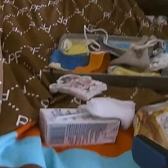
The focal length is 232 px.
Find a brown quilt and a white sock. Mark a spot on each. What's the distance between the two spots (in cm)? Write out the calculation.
Brown quilt: pixel (23, 16), depth ≈ 63.3 cm
White sock: pixel (111, 108), depth ≈ 33.0 cm
Offset in the image plane ≈ 28.4 cm
Depth offset = 63.3 − 33.0 = 30.3 cm
Straight-line distance = √(offset in the image plane² + depth offset²) = √(28.4² + 30.3²) = 41.5 cm
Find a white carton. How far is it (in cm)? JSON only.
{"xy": [79, 131], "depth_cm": 32.0}
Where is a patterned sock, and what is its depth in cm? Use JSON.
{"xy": [77, 84], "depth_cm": 41.8}
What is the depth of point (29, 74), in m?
0.45
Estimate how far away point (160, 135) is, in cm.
29.0
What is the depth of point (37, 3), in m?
0.70
